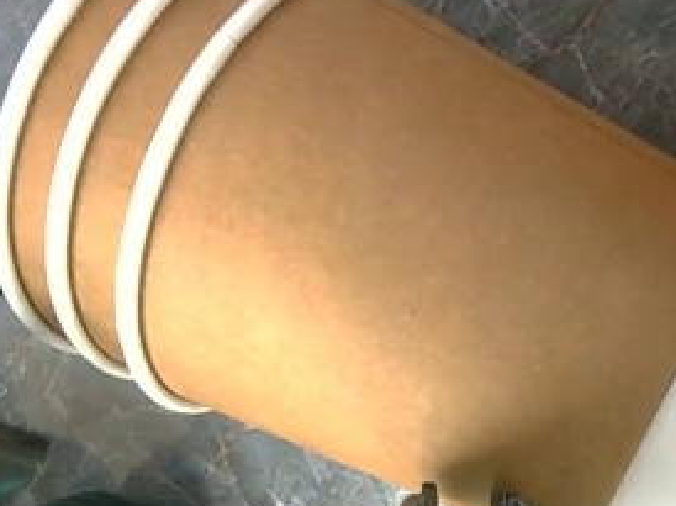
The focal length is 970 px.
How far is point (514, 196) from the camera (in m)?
0.134
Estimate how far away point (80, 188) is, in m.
0.136
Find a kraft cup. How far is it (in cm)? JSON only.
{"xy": [418, 270], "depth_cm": 13.3}
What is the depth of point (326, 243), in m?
0.134
